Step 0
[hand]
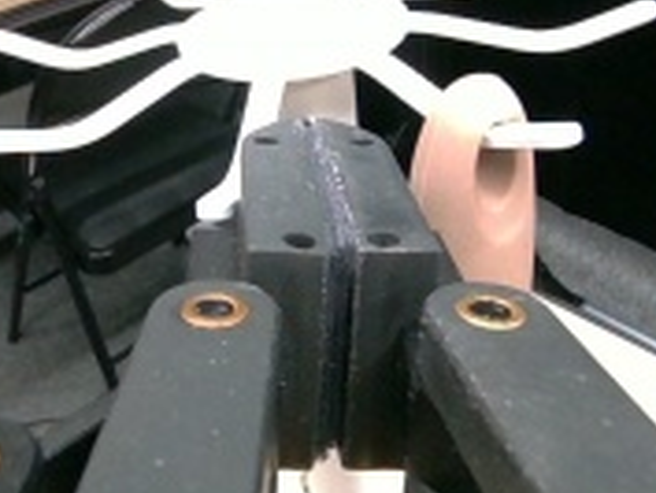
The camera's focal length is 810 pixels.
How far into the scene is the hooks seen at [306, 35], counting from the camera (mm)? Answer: 128 millimeters.
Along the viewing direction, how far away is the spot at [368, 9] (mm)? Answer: 134 millimeters.
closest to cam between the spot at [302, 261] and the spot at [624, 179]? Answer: The spot at [302, 261].
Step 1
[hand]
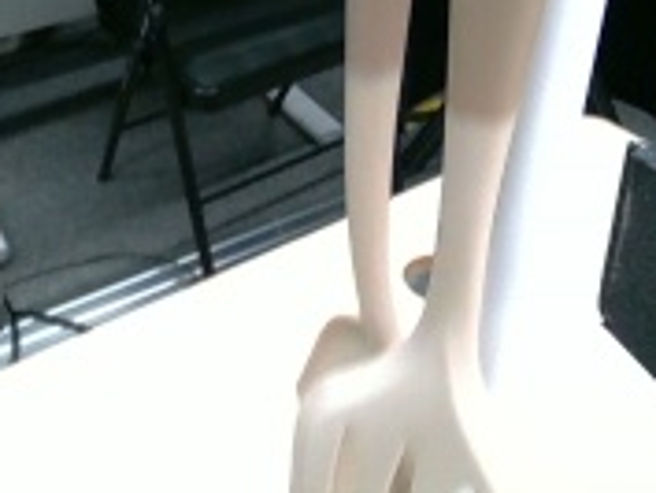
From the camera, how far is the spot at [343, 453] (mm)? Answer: 260 millimeters.
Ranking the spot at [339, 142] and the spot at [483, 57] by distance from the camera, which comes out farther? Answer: The spot at [339, 142].
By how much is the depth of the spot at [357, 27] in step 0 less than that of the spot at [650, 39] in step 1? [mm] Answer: 1378 millimeters.
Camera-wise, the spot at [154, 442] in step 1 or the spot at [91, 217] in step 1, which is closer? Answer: The spot at [154, 442] in step 1.
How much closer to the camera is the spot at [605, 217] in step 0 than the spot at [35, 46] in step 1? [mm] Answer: 508 millimeters.
